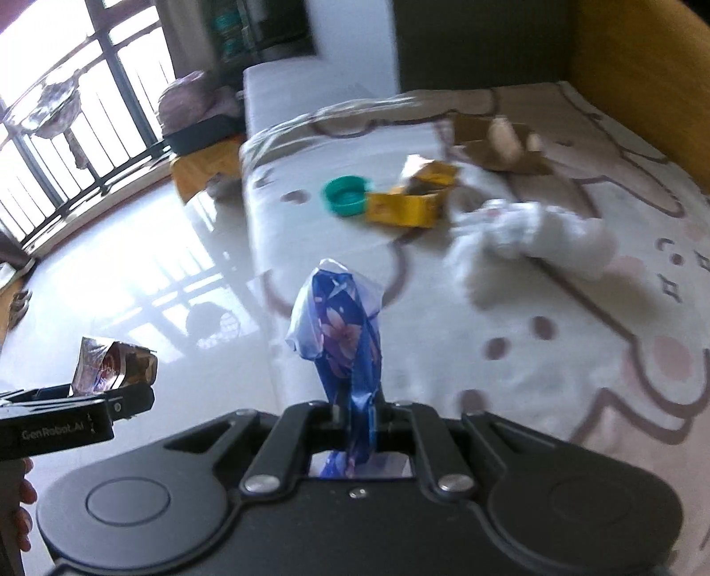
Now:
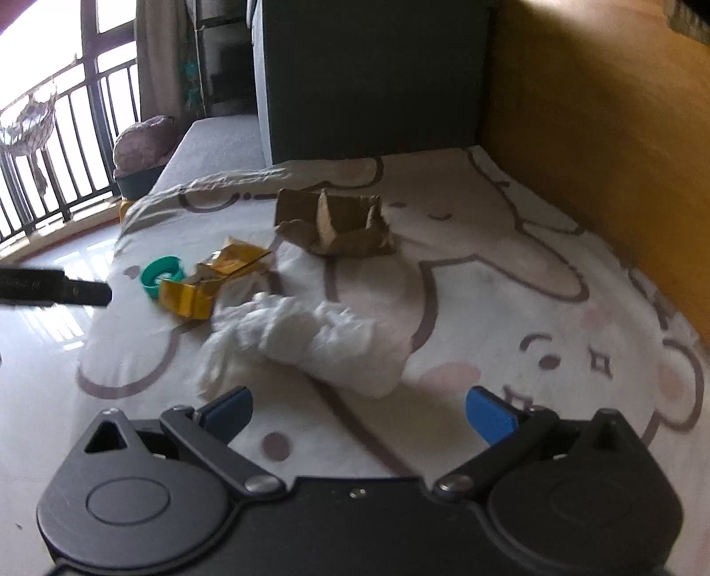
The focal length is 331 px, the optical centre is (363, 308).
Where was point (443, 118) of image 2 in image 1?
[538, 56]
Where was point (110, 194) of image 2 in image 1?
[149, 158]
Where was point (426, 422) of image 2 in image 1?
[627, 299]
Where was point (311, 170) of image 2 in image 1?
[438, 99]
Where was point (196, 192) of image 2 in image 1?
[329, 119]
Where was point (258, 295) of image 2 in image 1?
[492, 201]
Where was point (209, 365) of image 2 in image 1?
[473, 265]
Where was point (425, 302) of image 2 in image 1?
[590, 212]
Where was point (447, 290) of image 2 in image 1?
[600, 203]
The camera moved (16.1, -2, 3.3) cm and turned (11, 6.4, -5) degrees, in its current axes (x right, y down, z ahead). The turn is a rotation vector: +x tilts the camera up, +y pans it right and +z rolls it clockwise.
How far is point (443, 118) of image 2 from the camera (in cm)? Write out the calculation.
In image 1: (538, 56)
Lens distortion: too large to triangulate
Estimated depth ~ 46.2 cm
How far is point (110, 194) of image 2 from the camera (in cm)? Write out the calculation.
In image 1: (149, 158)
Lens distortion: too large to triangulate
Estimated depth ~ 149.8 cm
